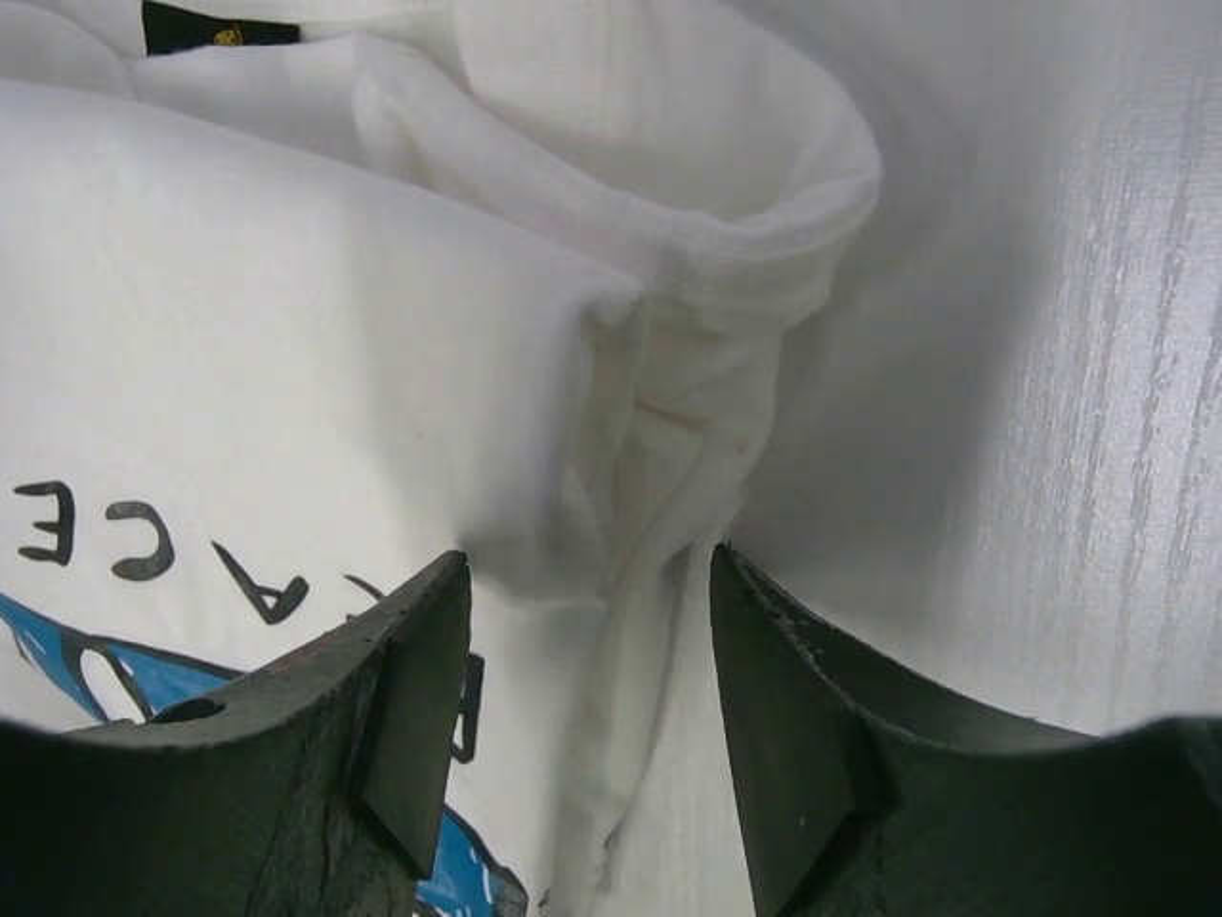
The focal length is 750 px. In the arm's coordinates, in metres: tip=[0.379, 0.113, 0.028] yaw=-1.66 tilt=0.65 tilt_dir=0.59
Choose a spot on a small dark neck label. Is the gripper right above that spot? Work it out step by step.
Small dark neck label: at (176, 29)
Where the gripper would land: (592, 566)
Offset right in the image ≈ -0.094 m
Offset up in the image ≈ 0.099 m
Image right, in the arm's axes = (cos(yaw), sin(yaw)) = (cos(-1.66), sin(-1.66)) = (-0.089, -0.996)
Image up, in the arm's axes = (-sin(yaw), cos(yaw)) = (0.996, -0.089)
Move = offset right × image right + offset up × image up = -0.094 × (-0.089, -0.996) + 0.099 × (0.996, -0.089) = (0.107, 0.085) m
Target = tip + move = (0.379, 0.113) + (0.107, 0.085) = (0.486, 0.198) m
Distance to move = √(0.107² + 0.085²) = 0.137 m
Lined up (within 0.02 m)? 0.137 ≥ 0.02, so no
